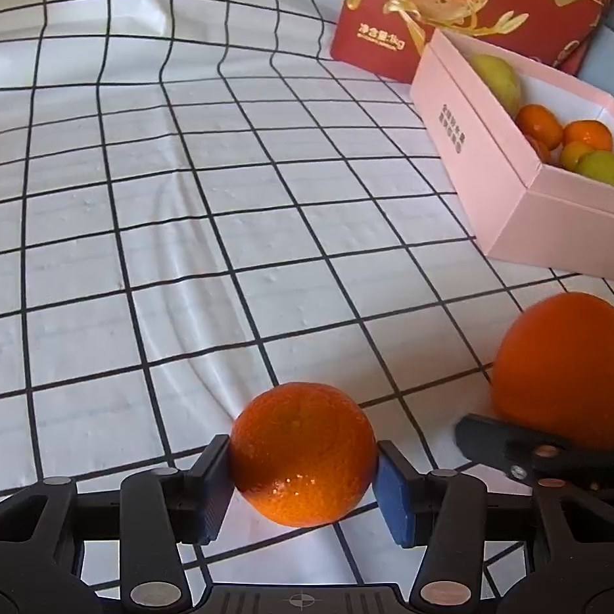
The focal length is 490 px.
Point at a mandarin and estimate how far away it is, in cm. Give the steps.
Position in the image: (304, 451)
Edges: (229, 454), (377, 454)
Apparent span = 377 − 229 = 148 px
Physical span ≈ 4.1 cm
Distance from the camera = focal length × physical span / apparent span = 490 × 4.1 / 148 = 13.6 cm
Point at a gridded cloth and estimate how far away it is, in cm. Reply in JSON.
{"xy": [88, 194], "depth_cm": 23.6}
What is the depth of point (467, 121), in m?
0.281
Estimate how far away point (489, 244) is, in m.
0.260
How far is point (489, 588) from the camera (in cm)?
15.5
